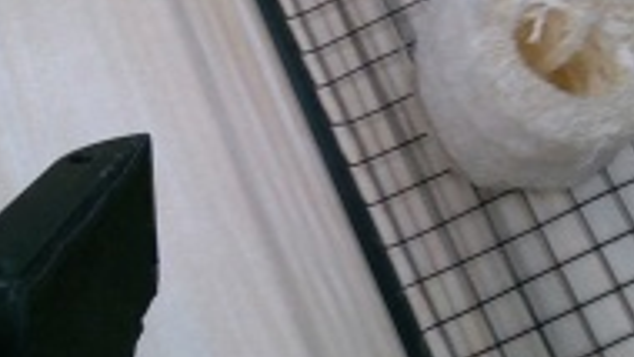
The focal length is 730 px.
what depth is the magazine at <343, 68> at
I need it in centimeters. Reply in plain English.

I don't see the magazine anywhere in the frame.

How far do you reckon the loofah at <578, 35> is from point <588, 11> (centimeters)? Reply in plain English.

The segment joining the loofah at <578, 35> and point <588, 11> has a length of 0.5 cm.

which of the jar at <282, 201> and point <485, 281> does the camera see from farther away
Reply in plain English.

I don't see a jar.

